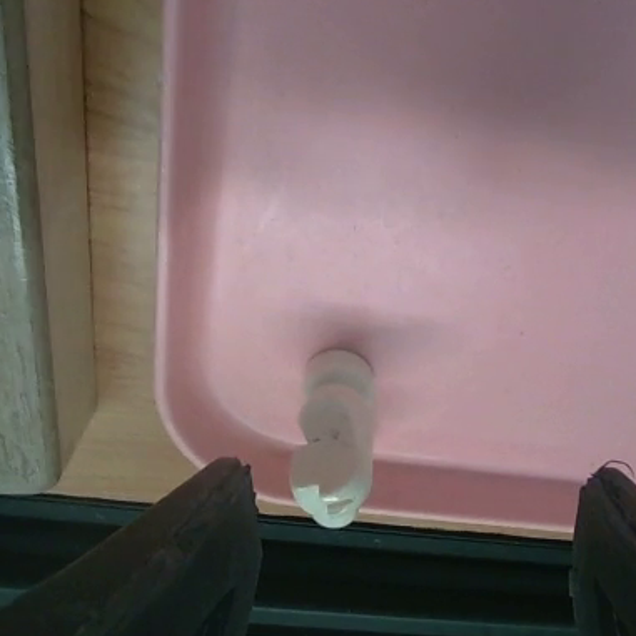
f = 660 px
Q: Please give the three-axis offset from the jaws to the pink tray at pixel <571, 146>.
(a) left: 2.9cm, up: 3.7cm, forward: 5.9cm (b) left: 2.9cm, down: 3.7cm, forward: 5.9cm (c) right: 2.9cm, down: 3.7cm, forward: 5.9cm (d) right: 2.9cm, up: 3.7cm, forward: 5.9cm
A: (d) right: 2.9cm, up: 3.7cm, forward: 5.9cm
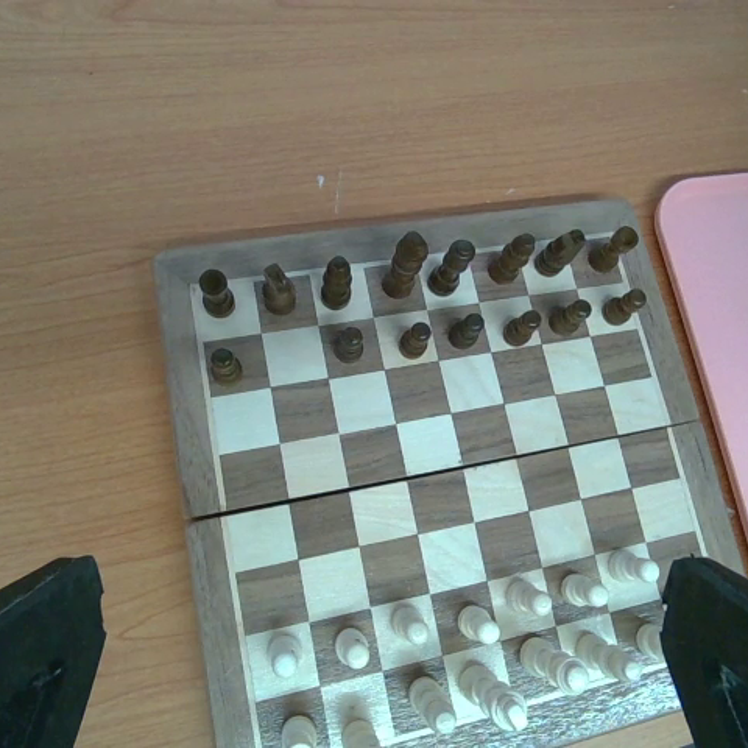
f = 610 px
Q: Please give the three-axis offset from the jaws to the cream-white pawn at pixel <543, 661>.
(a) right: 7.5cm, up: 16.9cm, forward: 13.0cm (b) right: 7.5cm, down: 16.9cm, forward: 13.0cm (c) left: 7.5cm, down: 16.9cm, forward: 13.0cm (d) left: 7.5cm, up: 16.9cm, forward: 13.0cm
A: (b) right: 7.5cm, down: 16.9cm, forward: 13.0cm
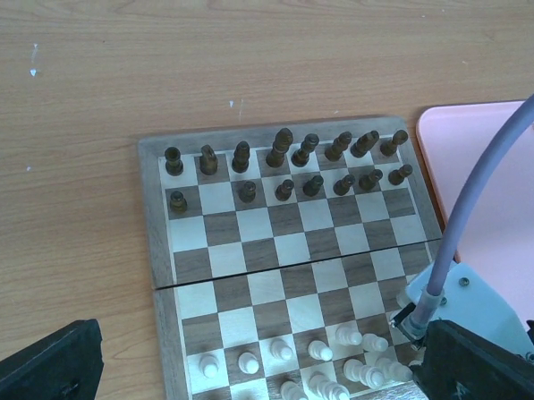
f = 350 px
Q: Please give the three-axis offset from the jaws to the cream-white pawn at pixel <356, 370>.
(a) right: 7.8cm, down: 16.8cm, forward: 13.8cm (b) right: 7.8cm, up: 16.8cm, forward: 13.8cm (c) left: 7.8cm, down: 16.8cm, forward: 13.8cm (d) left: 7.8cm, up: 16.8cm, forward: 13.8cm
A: (a) right: 7.8cm, down: 16.8cm, forward: 13.8cm
